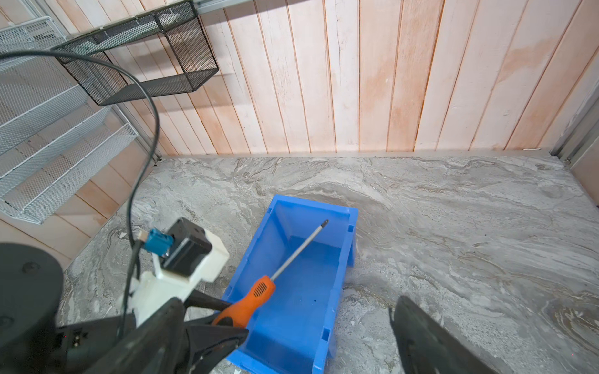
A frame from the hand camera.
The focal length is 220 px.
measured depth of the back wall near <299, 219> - 0.412m
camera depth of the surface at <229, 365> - 0.340m
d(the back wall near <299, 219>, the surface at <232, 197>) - 0.255m
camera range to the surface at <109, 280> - 0.486m
